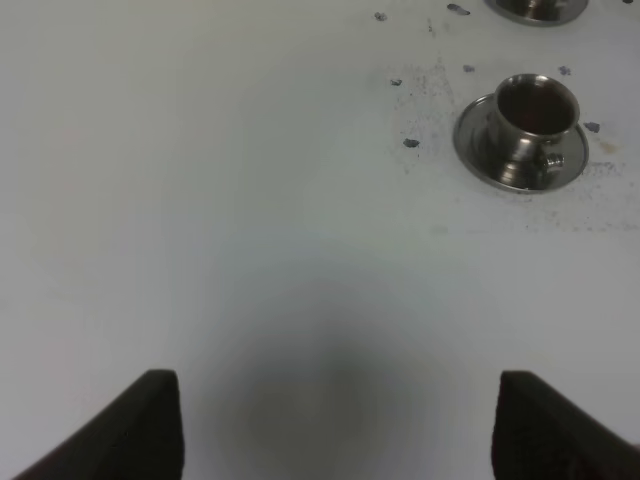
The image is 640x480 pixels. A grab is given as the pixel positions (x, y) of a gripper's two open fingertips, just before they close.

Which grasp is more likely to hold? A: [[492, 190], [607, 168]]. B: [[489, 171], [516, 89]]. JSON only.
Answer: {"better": "B", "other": "slips"}

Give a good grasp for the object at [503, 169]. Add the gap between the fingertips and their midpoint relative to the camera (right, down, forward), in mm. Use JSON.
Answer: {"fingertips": [[463, 98], [586, 121]], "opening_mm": 89, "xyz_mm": [145, -98, 444]}

